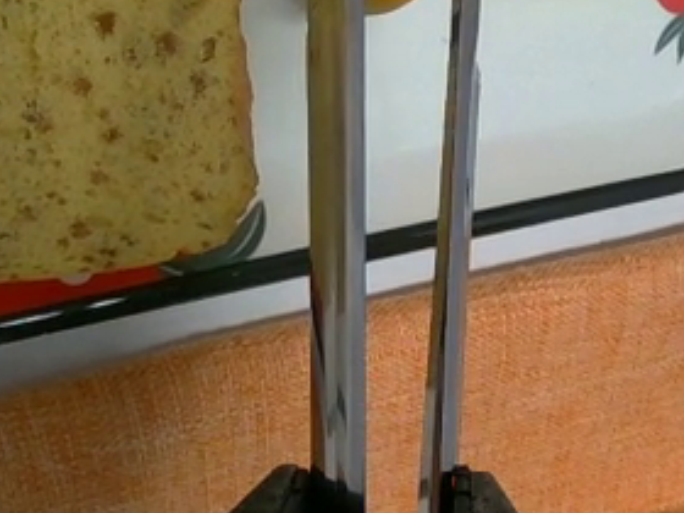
The 3D distance between the surface at (489,304) and the surface at (3,316) comes to 0.130 m.
The surface at (37,443) sits 0.216 m from the camera.
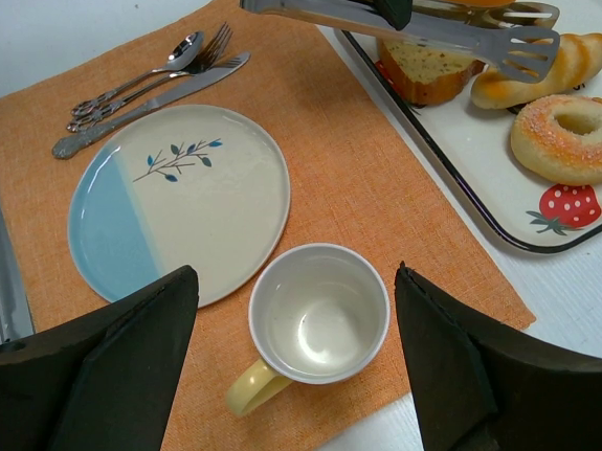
The 3D distance between the surface at (388,438) and the surface at (347,206) comes to 0.185 m.
The surface at (388,438) sits 0.287 m from the camera.
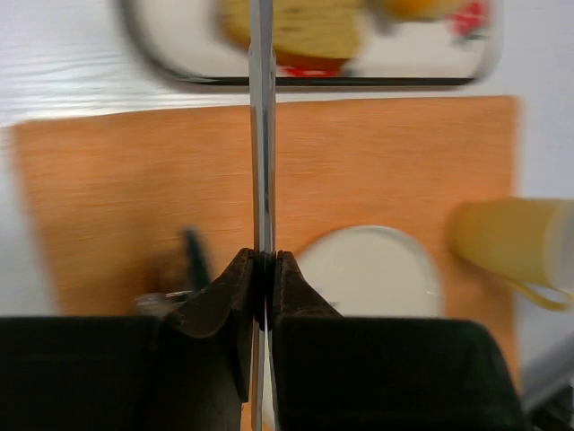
The 3D distance between the surface at (239,405) and the surface at (296,292) comes to 0.032 m.
The surface at (60,39) sits 0.208 m from the camera.
